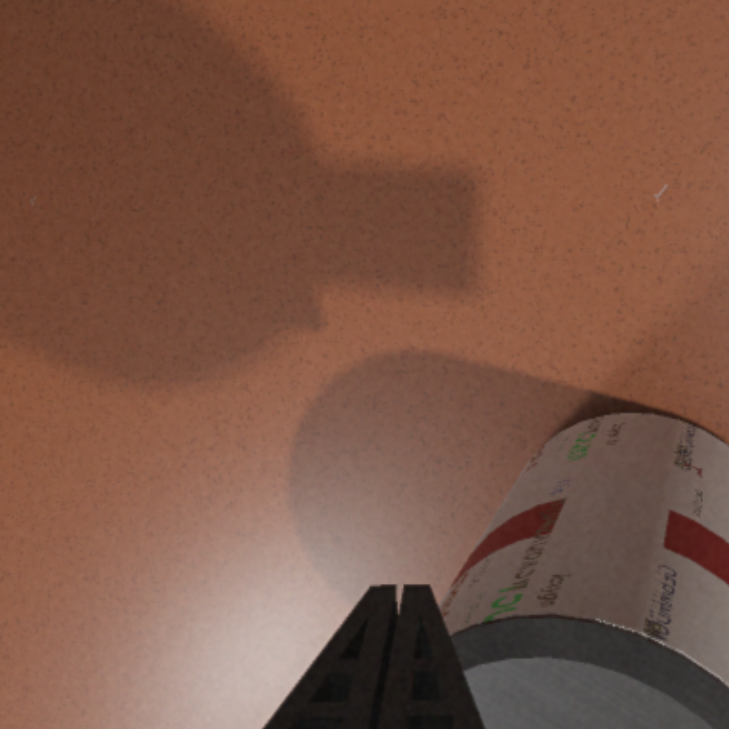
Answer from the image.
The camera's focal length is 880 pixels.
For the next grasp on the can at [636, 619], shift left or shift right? Measured against the claw, the can at [636, 619] lies right.
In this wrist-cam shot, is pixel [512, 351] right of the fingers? Yes.
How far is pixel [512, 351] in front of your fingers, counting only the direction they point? Depth-wise, along the approach, pixel [512, 351] lies in front of the fingers by 113 mm.
